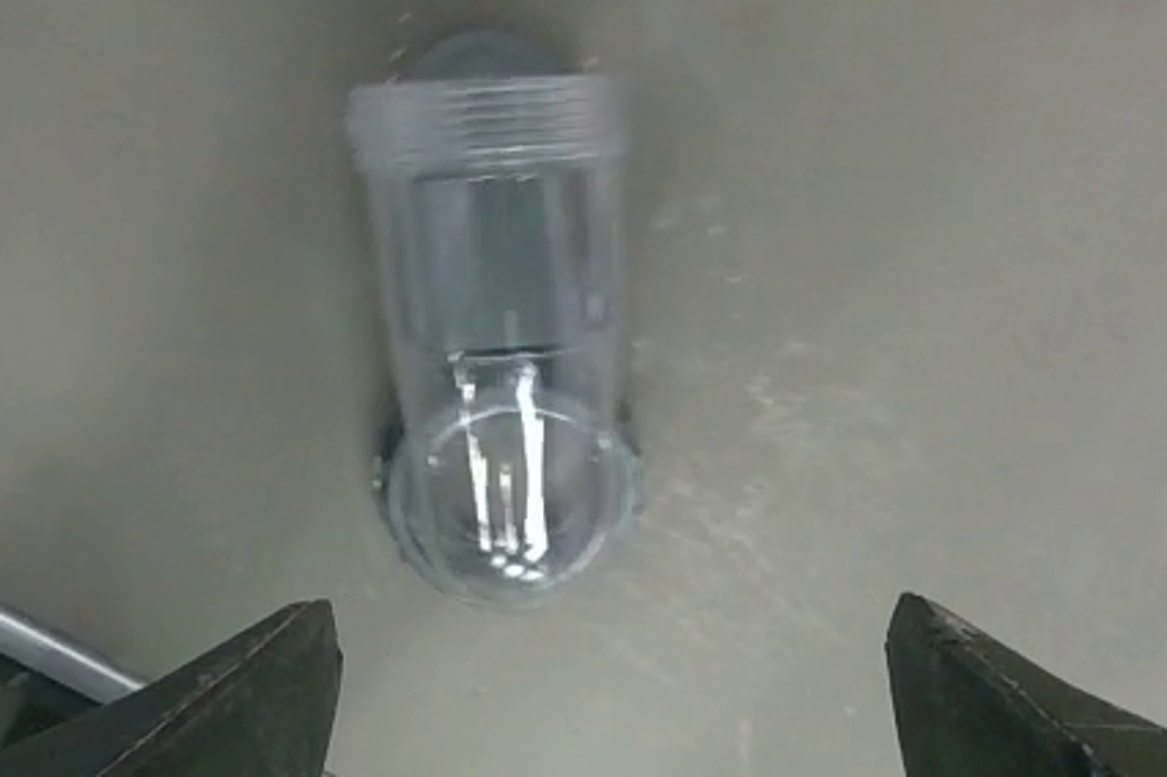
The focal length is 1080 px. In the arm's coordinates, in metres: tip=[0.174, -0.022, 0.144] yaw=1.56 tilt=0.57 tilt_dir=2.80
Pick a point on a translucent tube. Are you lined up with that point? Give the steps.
Translucent tube: at (492, 155)
Spot straight below the gripper: (528, 440)
Gap right in the image ≈ -0.007 m
Gap up in the image ≈ 0.061 m
Image right, in the arm's axes = (cos(yaw), sin(yaw)) = (cos(1.56), sin(1.56)) = (0.011, 1.000)
Image up, in the arm's axes = (-sin(yaw), cos(yaw)) = (-1.000, 0.011)
Move = gap right × image right + gap up × image up = -0.007 × (0.011, 1.000) + 0.061 × (-1.000, 0.011) = (-0.061, -0.006) m
Target = tip + move = (0.174, -0.022) + (-0.061, -0.006) = (0.113, -0.028) m
Distance to move = √((-0.061)² + (-0.006)²) = 0.061 m
Lined up (within 0.02 m)? 0.061 ≥ 0.02, so no
